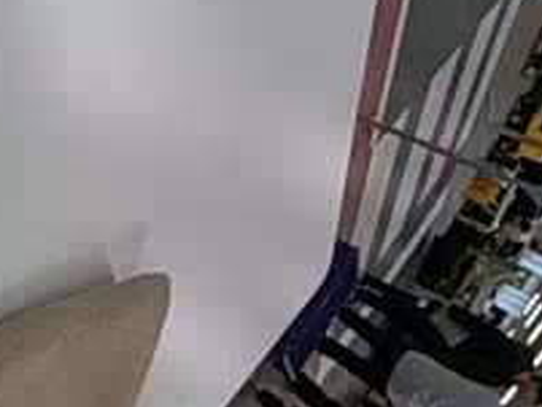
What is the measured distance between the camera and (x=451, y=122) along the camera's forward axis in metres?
5.478

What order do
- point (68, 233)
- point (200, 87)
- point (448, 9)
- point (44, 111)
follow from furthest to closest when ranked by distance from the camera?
point (448, 9) > point (200, 87) > point (68, 233) > point (44, 111)

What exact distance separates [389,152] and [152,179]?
13.394 ft

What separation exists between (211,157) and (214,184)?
0.105ft

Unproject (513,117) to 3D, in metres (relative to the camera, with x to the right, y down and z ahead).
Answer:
(3.112, -1.104, 8.032)

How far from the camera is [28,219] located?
299 mm

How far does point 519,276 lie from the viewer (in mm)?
9284

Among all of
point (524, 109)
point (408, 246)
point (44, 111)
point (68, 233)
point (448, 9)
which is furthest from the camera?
point (524, 109)

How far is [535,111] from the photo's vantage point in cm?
795.3

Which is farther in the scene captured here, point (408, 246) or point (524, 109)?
point (524, 109)

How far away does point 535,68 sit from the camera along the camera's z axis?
758.5 cm

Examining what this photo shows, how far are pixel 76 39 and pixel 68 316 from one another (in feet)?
0.505

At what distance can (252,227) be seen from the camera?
56.7 cm

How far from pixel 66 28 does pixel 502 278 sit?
382.54 inches

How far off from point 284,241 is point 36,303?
14.35 inches

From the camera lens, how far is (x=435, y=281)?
332.40 inches

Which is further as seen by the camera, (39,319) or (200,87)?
(200,87)

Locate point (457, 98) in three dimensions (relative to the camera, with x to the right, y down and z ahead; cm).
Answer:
(155.6, -88.4, 522.3)

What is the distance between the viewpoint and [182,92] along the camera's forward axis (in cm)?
37.1

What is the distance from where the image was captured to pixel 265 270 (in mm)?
650

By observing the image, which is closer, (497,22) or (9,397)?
(9,397)

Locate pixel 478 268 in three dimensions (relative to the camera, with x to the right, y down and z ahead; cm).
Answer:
(289.7, 93.3, 856.4)

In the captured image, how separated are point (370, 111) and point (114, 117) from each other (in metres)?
3.275
